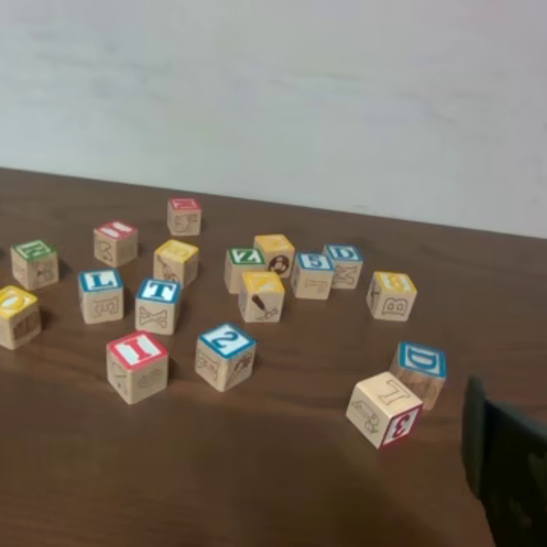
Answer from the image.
Operator: tool tip to the cube located at (386, 404), distance please
Tell me briefly.
Robot: The fingertips are 0.233 metres from the cube located at (386, 404).
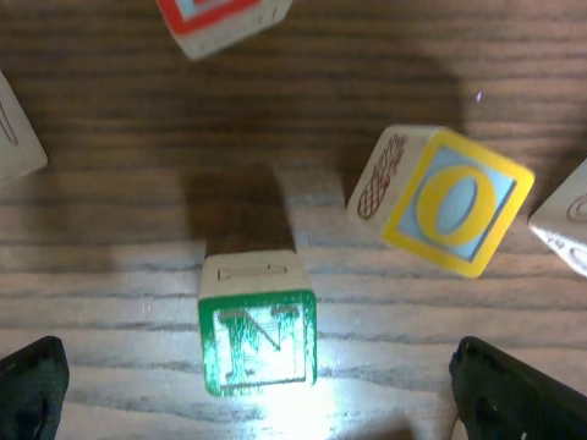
Operator: tool tip to the white cube located at (586, 224), distance please
Tell me briefly.
Robot: The fingertips are 0.100 metres from the white cube located at (586, 224).
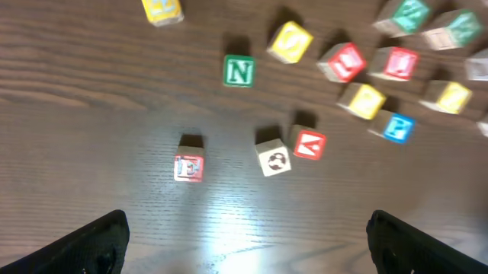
Operator: tool tip to the red-edged cube located at (341, 64), distance please
Tell me briefly.
Robot: The fingertips are 0.215 metres from the red-edged cube located at (341, 64).
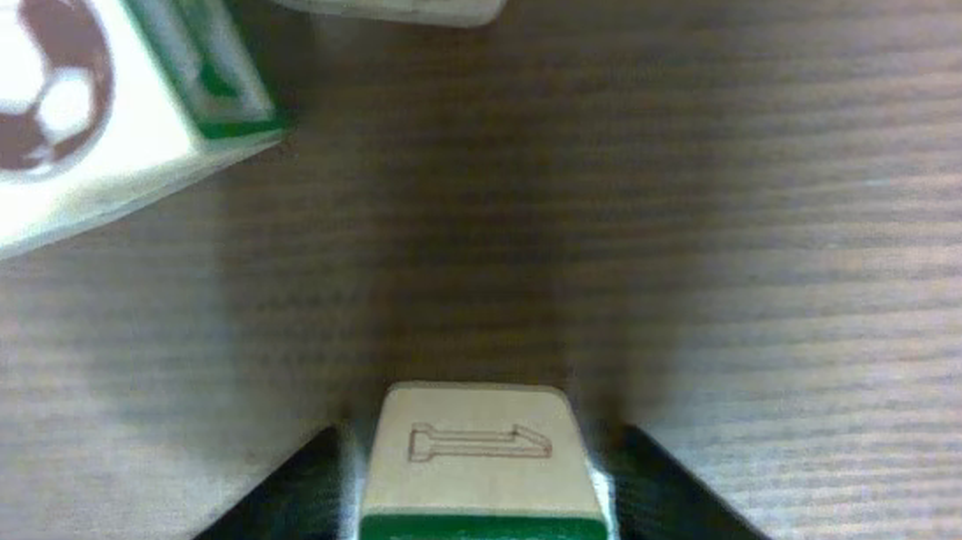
Operator: tool tip to the soccer-ball cube located at (7, 62), distance please
Tell me briefly.
Robot: The fingertips are 0.079 metres from the soccer-ball cube located at (7, 62).
